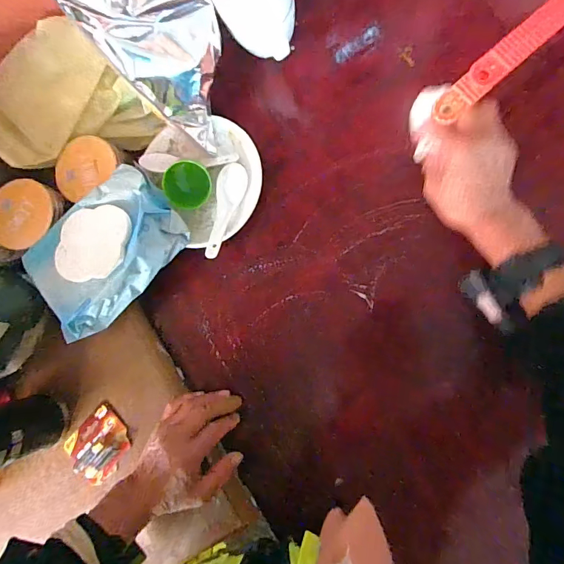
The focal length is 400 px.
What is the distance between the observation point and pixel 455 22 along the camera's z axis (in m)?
0.458

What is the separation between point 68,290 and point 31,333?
9.6 centimetres

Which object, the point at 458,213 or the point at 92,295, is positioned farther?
the point at 92,295

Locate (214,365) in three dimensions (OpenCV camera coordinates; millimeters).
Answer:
(-82, 101, 485)

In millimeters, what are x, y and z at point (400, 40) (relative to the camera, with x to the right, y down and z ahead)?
(139, -283, 471)

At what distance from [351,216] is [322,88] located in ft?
0.541

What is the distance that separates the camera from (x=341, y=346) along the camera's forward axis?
46.2 cm

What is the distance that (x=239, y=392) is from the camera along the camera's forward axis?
0.479 m

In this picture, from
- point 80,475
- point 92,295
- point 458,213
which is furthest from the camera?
point 80,475

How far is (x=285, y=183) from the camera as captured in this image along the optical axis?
469 millimetres

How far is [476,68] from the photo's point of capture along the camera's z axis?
0.335m

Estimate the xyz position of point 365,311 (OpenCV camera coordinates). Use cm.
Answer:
(9.5, 3.3, 45.4)

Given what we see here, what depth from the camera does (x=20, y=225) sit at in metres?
0.458

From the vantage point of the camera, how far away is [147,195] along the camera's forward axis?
444 mm

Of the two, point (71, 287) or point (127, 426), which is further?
point (127, 426)

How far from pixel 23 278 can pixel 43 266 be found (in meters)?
0.028

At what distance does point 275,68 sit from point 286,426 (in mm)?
437

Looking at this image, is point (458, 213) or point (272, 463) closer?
point (458, 213)

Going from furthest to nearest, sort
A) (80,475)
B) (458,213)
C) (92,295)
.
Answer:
(80,475) → (92,295) → (458,213)

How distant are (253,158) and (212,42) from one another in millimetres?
124

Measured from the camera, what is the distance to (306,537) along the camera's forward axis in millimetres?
347

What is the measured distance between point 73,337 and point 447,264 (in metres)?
0.424

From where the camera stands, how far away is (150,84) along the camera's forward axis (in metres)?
0.429
